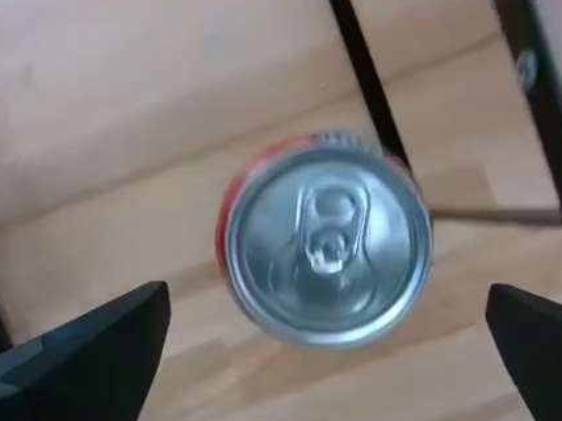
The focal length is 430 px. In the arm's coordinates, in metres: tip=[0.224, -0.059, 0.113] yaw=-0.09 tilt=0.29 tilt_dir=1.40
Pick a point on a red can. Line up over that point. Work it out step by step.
Red can: pixel (324, 255)
Going straight down, the gripper lands at: (329, 299)
Offset right in the picture ≈ -0.002 m
Offset up in the picture ≈ 0.012 m
Picture right, in the arm's axes = (cos(yaw), sin(yaw)) = (cos(-0.09), sin(-0.09)) = (0.996, -0.090)
Picture up, in the arm's axes = (-sin(yaw), cos(yaw)) = (0.090, 0.996)
Move = offset right * picture right + offset up * picture up = -0.002 * (0.996, -0.090) + 0.012 * (0.090, 0.996) = (-0.001, 0.012) m
New position = tip + move = (0.224, -0.059) + (-0.001, 0.012) = (0.223, -0.047) m
Distance to move = sqrt((-0.001)^2 + 0.012^2) = 0.012 m
Lined up to begin with (within 0.02 m)? 0.012 < 0.02, so yes
